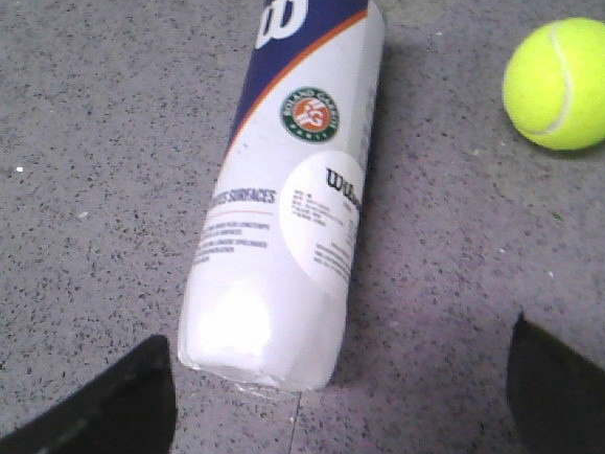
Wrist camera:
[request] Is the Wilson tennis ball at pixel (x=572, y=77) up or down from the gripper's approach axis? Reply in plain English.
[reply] In the tool frame, pointing straight at the Wilson tennis ball at pixel (x=572, y=77) requires the gripper to move up.
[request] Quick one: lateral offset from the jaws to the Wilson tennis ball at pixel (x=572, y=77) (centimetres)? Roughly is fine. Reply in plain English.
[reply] Measured left/right from the fingertips, the Wilson tennis ball at pixel (x=572, y=77) sits 11 cm to the right.
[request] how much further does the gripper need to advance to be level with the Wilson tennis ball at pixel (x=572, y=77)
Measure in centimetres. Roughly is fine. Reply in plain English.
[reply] For the fingertips to be even with the Wilson tennis ball at pixel (x=572, y=77), the arm must advance 17 cm.
